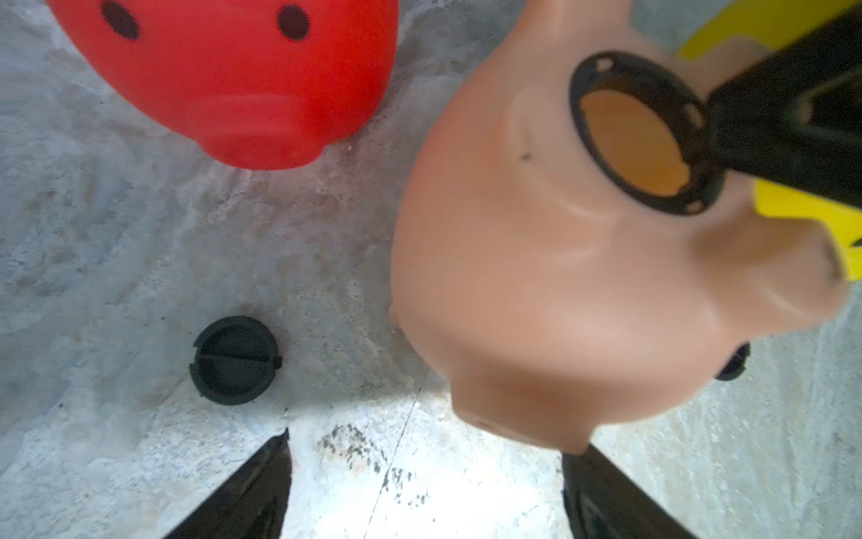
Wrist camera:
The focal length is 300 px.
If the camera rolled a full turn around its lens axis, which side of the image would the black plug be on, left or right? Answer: left
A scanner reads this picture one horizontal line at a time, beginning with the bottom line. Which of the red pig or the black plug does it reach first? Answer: the black plug
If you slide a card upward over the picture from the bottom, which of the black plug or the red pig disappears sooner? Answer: the black plug
